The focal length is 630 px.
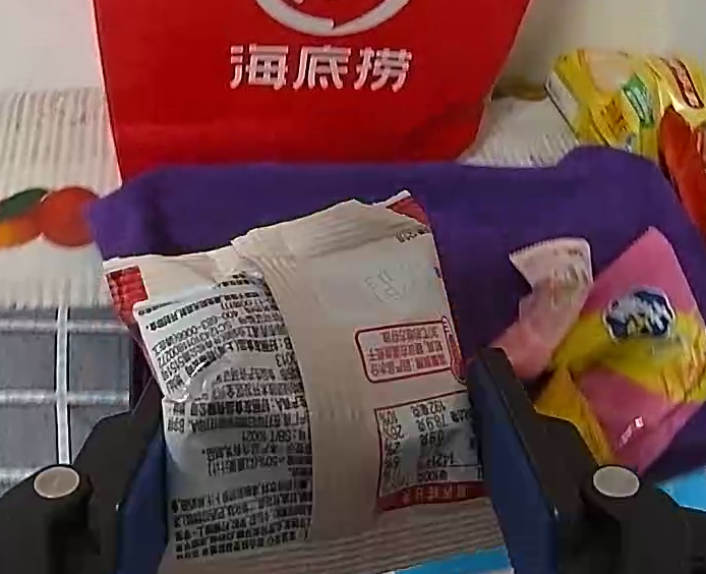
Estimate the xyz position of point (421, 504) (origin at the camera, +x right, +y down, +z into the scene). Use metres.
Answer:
(0.012, 0.039, 0.106)

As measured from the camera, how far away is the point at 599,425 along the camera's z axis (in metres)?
0.293

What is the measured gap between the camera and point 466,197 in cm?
36.3

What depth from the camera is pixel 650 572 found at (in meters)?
0.064

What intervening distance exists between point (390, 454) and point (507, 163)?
363 millimetres

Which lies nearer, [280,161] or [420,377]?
[420,377]

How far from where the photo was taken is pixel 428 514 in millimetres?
106

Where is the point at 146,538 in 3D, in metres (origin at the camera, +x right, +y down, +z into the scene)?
(-0.029, 0.037, 0.082)

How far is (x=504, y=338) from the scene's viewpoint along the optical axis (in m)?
0.299

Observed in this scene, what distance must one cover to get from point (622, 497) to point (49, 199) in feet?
1.158

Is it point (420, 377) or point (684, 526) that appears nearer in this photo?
point (684, 526)

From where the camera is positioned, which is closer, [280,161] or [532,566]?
[532,566]

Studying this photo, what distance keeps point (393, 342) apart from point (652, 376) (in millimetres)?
238

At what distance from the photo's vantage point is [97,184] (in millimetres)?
356

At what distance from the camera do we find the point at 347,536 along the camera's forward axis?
10.0 centimetres

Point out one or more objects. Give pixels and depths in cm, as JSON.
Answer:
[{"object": "purple cloth", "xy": [611, 207], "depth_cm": 38.2}, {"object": "beige snack packet", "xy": [302, 399], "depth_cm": 9.9}]

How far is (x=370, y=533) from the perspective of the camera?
0.333 ft
